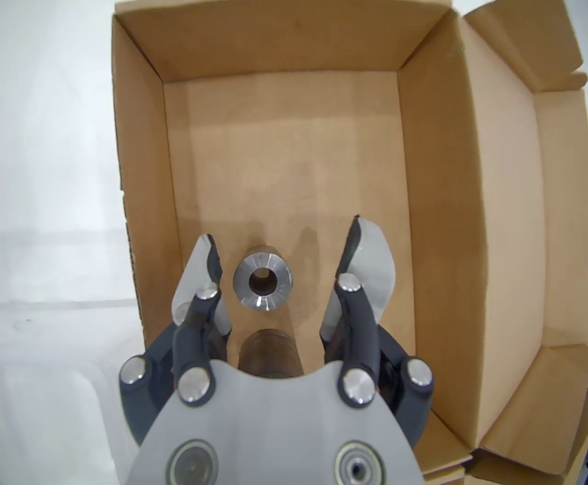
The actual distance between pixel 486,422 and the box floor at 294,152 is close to 9.9 in.
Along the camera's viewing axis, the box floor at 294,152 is 7.1 in out.
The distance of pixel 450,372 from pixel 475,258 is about 3.8 in.
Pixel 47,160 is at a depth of 6.8 in.
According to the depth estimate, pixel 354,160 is 7.3 in from the camera.
